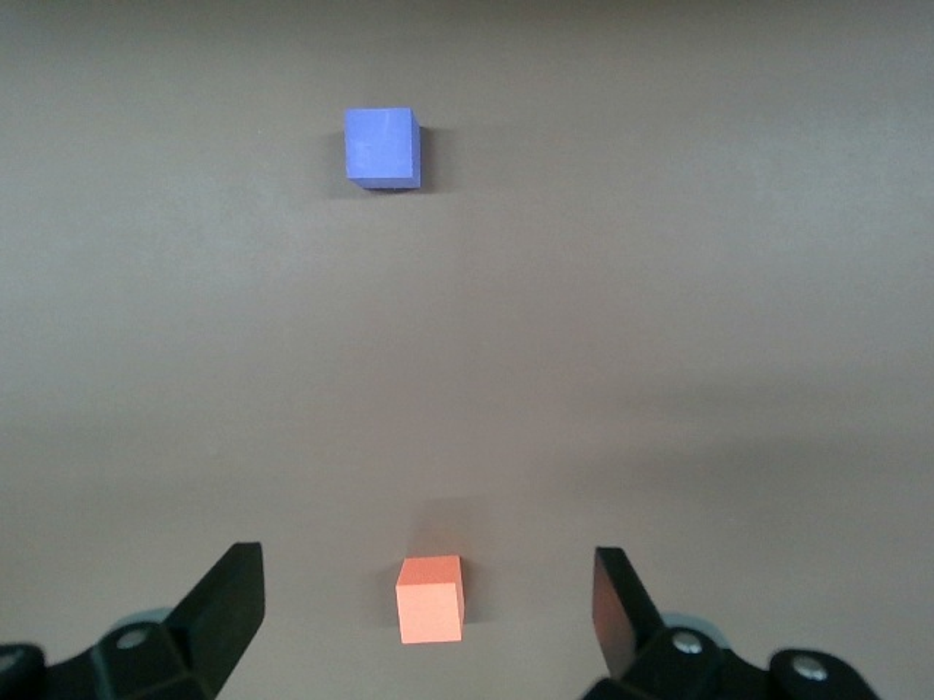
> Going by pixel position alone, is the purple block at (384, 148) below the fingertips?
no
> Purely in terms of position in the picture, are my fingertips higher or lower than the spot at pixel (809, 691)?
higher
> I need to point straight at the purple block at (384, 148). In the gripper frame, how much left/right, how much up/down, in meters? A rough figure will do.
left 0.06m and up 0.20m
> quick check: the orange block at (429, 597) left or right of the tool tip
left
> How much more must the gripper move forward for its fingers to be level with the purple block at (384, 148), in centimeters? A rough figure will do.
about 36cm
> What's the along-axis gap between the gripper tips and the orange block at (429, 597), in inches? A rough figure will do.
about 15in
